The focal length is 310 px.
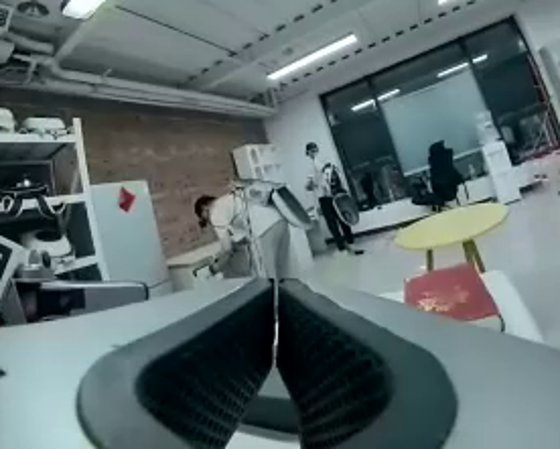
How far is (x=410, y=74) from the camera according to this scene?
13.627 ft

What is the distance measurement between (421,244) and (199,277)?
2.05 metres

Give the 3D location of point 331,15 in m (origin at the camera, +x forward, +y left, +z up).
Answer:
(2.699, -0.569, 2.156)

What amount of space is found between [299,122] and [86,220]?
3.75 metres

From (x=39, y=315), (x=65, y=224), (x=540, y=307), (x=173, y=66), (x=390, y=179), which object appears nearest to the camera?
(x=39, y=315)

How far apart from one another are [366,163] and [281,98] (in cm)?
180.0

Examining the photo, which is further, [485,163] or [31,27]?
[485,163]

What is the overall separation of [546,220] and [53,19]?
496.2 centimetres

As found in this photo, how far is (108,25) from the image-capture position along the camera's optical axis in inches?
83.33

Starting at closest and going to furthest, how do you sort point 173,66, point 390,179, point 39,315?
point 39,315 < point 173,66 < point 390,179

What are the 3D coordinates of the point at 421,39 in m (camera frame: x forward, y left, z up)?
(3.906, -2.238, 2.719)

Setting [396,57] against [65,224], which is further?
[396,57]

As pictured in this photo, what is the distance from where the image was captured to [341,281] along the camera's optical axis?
358.0 centimetres

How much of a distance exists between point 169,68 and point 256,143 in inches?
84.07

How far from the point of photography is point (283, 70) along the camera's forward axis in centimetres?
341.3

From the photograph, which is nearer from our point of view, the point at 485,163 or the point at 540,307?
the point at 540,307

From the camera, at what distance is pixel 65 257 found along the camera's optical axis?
1.85 meters

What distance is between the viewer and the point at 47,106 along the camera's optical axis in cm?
235.8

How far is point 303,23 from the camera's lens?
286.0 cm

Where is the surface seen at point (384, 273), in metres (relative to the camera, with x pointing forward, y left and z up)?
(3.382, -1.127, -0.559)

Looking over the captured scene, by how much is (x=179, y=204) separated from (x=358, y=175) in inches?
110.17

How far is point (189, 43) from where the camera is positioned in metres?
2.86

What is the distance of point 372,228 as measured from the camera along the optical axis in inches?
197.15
